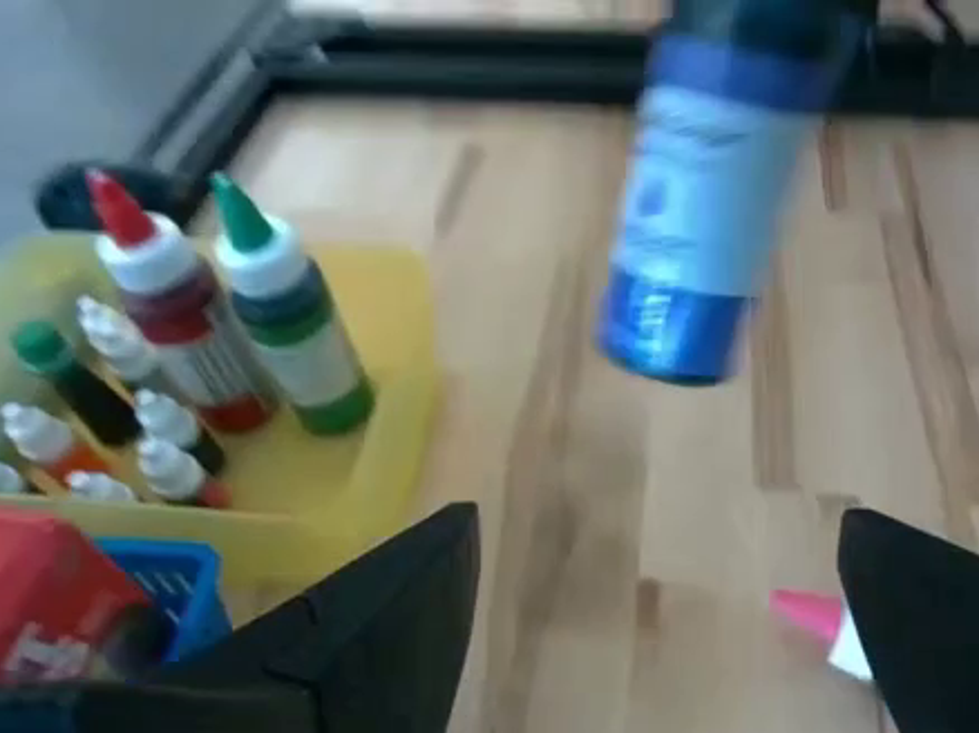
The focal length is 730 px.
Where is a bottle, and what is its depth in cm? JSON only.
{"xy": [284, 305], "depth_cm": 26.2}
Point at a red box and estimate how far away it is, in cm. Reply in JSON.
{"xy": [5, 604], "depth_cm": 14.9}
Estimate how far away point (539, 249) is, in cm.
39.9
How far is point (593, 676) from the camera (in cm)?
25.8
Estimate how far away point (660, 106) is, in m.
0.14
